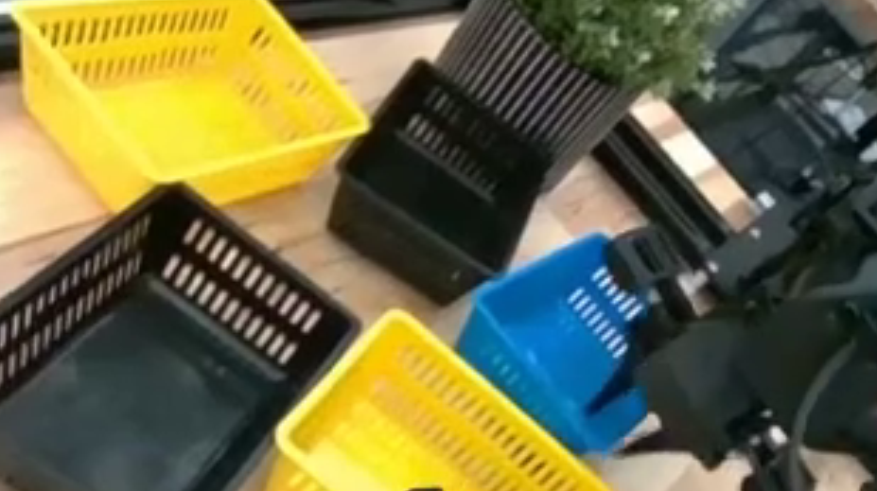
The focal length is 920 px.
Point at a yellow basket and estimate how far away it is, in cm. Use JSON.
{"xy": [180, 89], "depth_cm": 53.3}
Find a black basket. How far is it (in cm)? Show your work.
Position in the image: (117, 384)
Edges: (28, 283), (257, 460)
Apparent size = √((257 - 28)² + (460 - 283)²) = 289 px
Physical size ≈ 12.1 cm
Depth = focal length · physical size / apparent size = 920 · 12.1 / 289 = 38.5 cm
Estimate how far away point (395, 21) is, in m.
0.715
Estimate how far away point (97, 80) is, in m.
0.492
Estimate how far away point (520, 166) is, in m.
0.653
